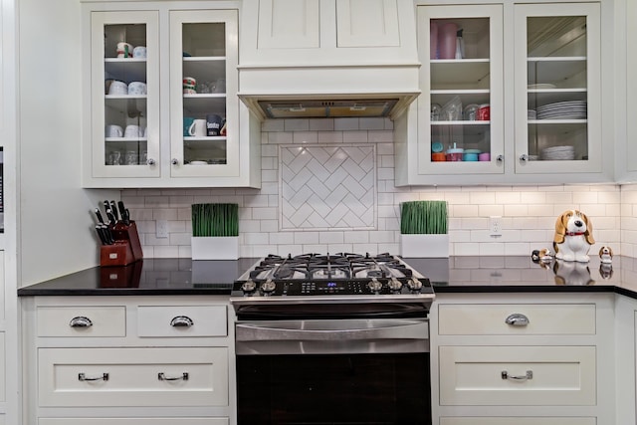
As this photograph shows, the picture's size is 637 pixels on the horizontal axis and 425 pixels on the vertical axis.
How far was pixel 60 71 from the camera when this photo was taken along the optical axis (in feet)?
6.14

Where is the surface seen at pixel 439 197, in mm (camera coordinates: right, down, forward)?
(659, -81, 2352)

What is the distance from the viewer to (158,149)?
2041 mm

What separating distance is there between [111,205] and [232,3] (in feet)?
3.80

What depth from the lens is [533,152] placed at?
204 centimetres

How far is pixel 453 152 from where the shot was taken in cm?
205

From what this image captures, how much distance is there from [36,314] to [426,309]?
4.77ft

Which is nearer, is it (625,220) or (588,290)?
(588,290)

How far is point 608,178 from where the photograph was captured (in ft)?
6.63

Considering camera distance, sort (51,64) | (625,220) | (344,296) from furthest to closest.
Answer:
1. (625,220)
2. (51,64)
3. (344,296)

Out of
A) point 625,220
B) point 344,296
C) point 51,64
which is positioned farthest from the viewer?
point 625,220

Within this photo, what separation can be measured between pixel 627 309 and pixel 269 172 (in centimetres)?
170

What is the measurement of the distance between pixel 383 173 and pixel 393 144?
0.17 meters

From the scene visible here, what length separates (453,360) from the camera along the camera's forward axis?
163 centimetres

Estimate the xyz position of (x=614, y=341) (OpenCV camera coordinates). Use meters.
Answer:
(1.10, 0.48, 1.60)

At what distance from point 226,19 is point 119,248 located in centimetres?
122

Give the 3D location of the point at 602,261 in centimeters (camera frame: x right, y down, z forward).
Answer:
(133, 23, 202)

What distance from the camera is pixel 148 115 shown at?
6.68 feet

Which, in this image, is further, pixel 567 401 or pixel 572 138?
pixel 572 138

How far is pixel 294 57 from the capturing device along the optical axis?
6.01ft

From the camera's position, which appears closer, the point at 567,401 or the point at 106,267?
the point at 567,401

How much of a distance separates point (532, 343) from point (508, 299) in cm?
19

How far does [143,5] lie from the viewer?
6.68 feet
